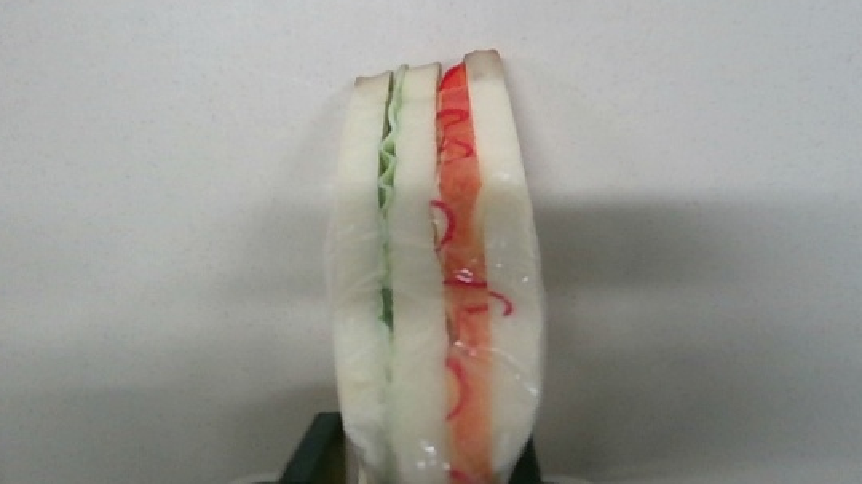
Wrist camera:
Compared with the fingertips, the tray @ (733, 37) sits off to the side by 10 cm to the right.
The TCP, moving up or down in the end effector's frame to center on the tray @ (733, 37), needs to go 11 cm up.
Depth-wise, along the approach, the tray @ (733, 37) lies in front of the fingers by 5 cm.
